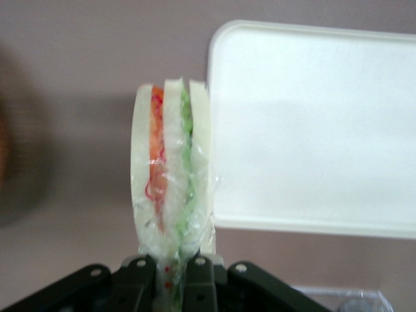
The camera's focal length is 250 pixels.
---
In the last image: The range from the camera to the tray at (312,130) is 33 centimeters.
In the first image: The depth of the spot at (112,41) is 30 centimeters.
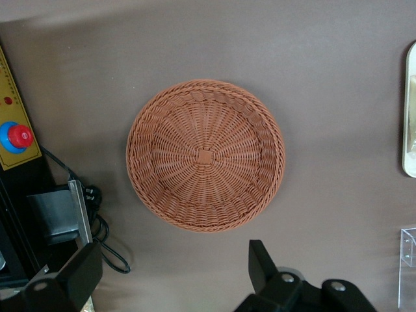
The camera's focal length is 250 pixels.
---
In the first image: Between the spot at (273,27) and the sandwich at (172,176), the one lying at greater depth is the spot at (273,27).
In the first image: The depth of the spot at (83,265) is 41 centimeters.
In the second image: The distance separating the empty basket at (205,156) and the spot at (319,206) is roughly 27 centimeters.
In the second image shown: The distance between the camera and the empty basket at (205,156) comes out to 50 centimeters.
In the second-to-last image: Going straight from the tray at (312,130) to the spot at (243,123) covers 9 centimeters.
